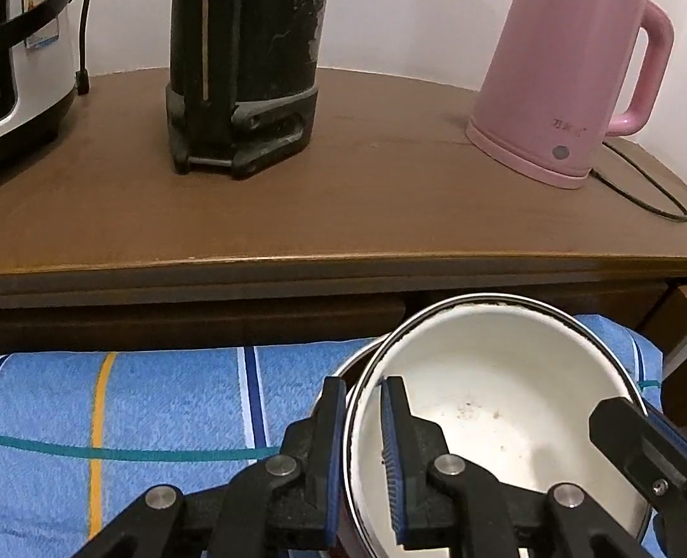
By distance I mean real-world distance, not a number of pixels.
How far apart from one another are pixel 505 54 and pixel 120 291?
1.195 ft

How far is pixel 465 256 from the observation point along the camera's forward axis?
8.76 inches

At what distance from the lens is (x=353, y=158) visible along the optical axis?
0.288m

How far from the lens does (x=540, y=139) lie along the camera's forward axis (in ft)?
1.006

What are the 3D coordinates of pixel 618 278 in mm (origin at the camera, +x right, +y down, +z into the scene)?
(241, -2, 283)

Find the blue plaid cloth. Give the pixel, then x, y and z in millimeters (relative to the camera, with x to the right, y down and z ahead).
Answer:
[113,423], at (-113, 69, 157)

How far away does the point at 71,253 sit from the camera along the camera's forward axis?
17.3 cm

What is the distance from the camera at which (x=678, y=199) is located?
44.3cm

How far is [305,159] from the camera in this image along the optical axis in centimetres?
27.5

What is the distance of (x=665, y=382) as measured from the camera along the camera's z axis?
0.611 m

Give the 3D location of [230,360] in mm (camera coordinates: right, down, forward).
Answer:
(-61, 43, 200)

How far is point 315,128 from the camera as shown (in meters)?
0.322

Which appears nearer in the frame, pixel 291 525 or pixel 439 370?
pixel 291 525

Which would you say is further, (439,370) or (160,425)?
(160,425)

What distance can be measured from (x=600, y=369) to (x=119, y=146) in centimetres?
33.6

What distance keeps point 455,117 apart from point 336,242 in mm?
300

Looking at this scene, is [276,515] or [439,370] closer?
[276,515]

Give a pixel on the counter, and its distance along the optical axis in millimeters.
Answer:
(291, 207), 228 millimeters

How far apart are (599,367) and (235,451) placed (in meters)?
0.157
